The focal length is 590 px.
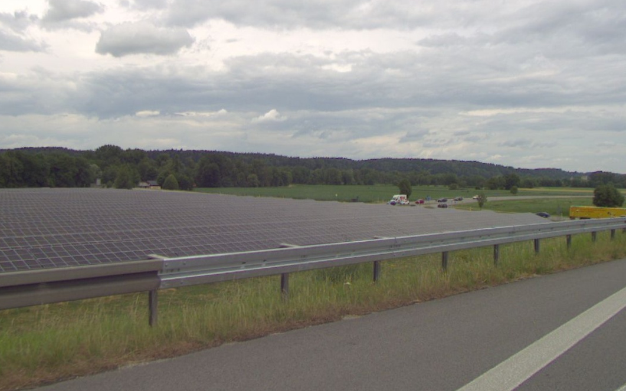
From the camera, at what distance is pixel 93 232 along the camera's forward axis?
2688 inches

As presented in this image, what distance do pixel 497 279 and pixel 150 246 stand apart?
5608 cm

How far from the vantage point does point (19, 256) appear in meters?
51.1

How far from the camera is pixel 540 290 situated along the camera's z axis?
892 centimetres

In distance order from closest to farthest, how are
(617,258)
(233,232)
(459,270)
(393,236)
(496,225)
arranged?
(393,236) < (459,270) < (496,225) < (617,258) < (233,232)

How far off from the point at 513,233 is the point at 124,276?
5254 centimetres

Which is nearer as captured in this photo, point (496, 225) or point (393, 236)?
point (393, 236)

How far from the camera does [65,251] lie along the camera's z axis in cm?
5487

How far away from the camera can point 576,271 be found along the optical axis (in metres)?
11.2

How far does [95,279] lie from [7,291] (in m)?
9.39

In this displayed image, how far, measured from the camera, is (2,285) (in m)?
41.4

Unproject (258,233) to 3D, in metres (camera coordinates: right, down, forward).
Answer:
(-7.29, 4.71, 75.94)

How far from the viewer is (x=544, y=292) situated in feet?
29.1

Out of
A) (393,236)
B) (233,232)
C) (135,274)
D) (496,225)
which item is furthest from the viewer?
(233,232)

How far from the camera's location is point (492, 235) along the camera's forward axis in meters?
11.1

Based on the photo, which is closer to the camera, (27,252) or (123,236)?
(27,252)

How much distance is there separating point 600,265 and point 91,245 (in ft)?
177

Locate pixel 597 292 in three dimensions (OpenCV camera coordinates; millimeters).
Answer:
(3977, 1328, 9006)

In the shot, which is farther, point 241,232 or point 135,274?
point 241,232

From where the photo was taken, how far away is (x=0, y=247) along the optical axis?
2283 inches

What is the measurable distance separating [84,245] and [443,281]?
2154 inches

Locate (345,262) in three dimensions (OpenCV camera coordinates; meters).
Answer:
(0.39, 0.85, 7.84)

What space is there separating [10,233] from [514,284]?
7151 cm
